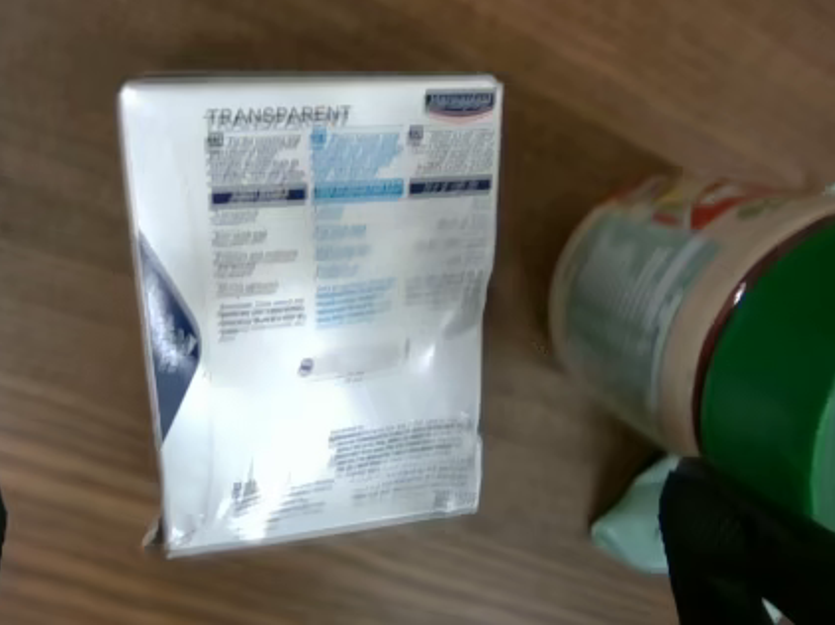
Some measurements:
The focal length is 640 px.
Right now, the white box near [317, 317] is 5.4 cm from the gripper tips.
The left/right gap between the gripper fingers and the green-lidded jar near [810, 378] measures 7.6 cm right.
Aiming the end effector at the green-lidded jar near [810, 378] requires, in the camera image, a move up.
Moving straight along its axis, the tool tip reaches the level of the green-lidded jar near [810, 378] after 1.2 cm.
